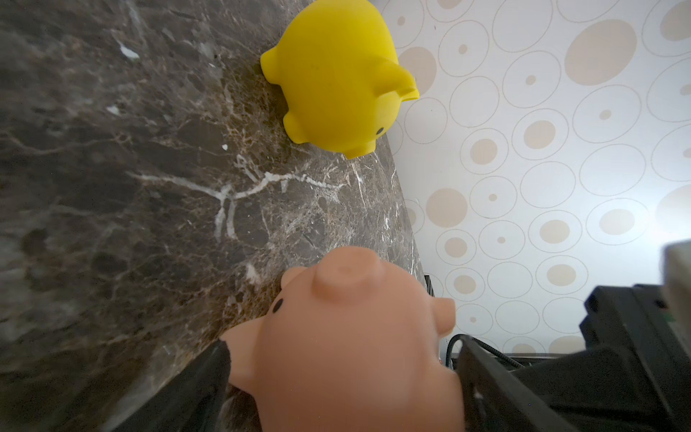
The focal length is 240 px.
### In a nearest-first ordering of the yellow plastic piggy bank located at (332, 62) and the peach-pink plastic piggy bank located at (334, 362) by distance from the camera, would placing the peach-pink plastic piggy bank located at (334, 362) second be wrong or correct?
wrong

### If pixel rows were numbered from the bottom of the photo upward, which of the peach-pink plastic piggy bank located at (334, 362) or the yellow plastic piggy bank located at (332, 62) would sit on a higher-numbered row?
the yellow plastic piggy bank

